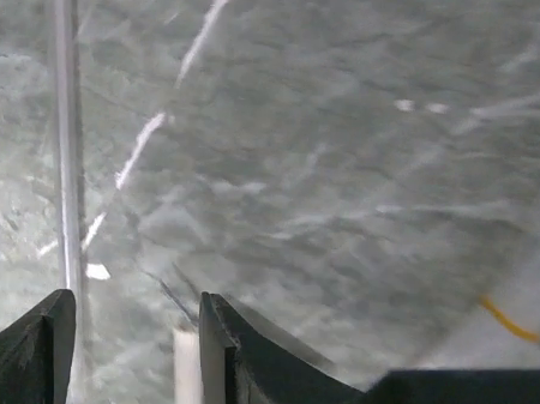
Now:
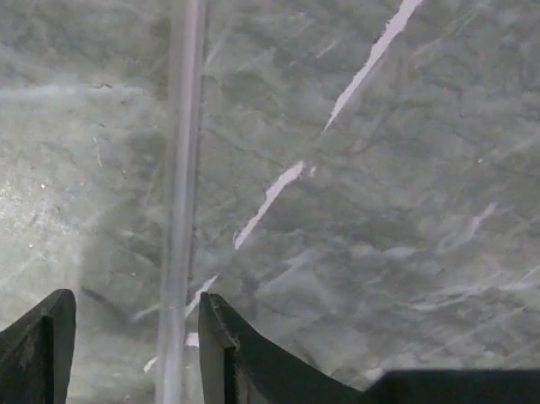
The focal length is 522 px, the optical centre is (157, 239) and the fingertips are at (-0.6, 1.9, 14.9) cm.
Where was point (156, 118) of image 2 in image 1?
[44, 79]
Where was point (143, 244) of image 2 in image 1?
[42, 186]
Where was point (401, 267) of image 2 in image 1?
[256, 201]
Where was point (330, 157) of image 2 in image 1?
[185, 107]
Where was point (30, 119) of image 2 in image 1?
out of view
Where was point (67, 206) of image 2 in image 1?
out of view
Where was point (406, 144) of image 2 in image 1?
[244, 94]
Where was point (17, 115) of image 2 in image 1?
out of view
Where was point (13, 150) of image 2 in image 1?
out of view
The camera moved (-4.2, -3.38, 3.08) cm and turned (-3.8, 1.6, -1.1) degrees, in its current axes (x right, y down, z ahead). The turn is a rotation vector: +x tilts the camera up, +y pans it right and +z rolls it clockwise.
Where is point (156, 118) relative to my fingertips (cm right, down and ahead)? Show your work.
Match in image 1: (44, 79)
Lens distortion: small
Corrected for the turn = (44, 79) rotated by (3.8, -1.6, 1.1) degrees = (29, 37)
Disparity in x = 29 − 156 = -127 px
Pixels from centre = 29 − 157 = -128 px
Depth = (focal length × move right − pixels from centre × move ahead) / disparity = (522 × (-4.2) − (-128) × 3.08) / (-127) = (-2192.4 − (-394.24)) / (-127) = -1798.16 / (-127) = 14.2 cm
Right of the camera = (x − centre x) × depth / focal length = (156 − 157) × 14.2 / 522 = 0.0 cm
Down from the camera = (y − centre y) × depth / focal length = (118 − 239) × 14.2 / 522 = -3.3 cm
From the fingertips = (right, down, depth) − fingertips = (0.0, -3.3, 14.2) − (-0.6, 1.9, 14.9) = (0.6, -5.2, -0.7) cm
Would closing now pinch that exact spot? no
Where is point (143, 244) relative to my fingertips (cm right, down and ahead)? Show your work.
Match in image 1: (42, 186)
Lens distortion: small
Corrected for the turn = (42, 186) rotated by (3.8, -1.6, 1.1) degrees = (27, 148)
Disparity in x = 27 − 143 = -116 px
Pixels from centre = 27 − 157 = -130 px
Depth = (focal length × move right − pixels from centre × move ahead) / disparity = (522 × (-4.2) − (-130) × 3.08) / (-116) = (-2192.4 − (-400.4)) / (-116) = -1792 / (-116) = 15.4 cm
Right of the camera = (x − centre x) × depth / focal length = (143 − 157) × 15.4 / 522 = -0.4 cm
Down from the camera = (y − centre y) × depth / focal length = (244 − 239) × 15.4 / 522 = 0.1 cm
From the fingertips = (right, down, depth) − fingertips = (-0.4, 0.1, 15.4) − (-0.6, 1.9, 14.9) = (0.2, -1.8, 0.5) cm
Would closing now pinch that exact spot? no
